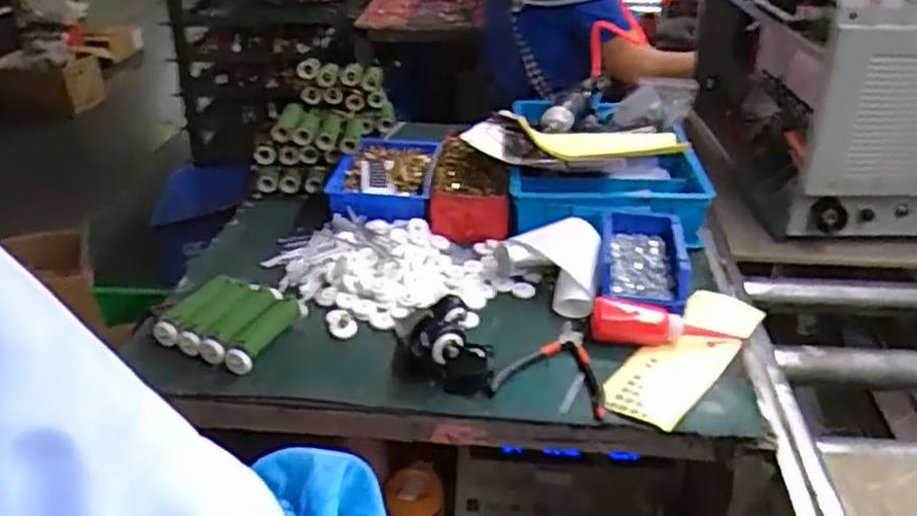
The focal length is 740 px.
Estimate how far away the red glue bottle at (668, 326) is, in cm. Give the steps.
Opposite edges: (591, 312), (745, 336)
True span across the view ≈ 17.9 cm
Span in the image = sqrt((745 - 591)^2 + (336 - 312)^2) = 156 px
Distance from the camera = focal length * true span / span in the image = 740 * 17.9 / 156 = 84.9 cm
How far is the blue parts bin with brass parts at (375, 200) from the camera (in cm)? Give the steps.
Opposite edges: (326, 180), (429, 180)
True span across the view ≈ 15.6 cm
Span in the image = 429 - 326 = 103 px
Distance from the camera = focal length * true span / span in the image = 740 * 15.6 / 103 = 112.1 cm
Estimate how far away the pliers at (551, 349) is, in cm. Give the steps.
Opposite edges: (490, 385), (603, 386)
True span across the view ≈ 12.3 cm
Span in the image = sqrt((603 - 490)^2 + (386 - 385)^2) = 113 px
Distance from the camera = focal length * true span / span in the image = 740 * 12.3 / 113 = 80.5 cm
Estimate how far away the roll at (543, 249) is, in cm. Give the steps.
Opposite edges: (495, 268), (596, 267)
True span across the view ≈ 12.9 cm
Span in the image = sqrt((596 - 495)^2 + (268 - 267)^2) = 101 px
Distance from the camera = focal length * true span / span in the image = 740 * 12.9 / 101 = 94.5 cm
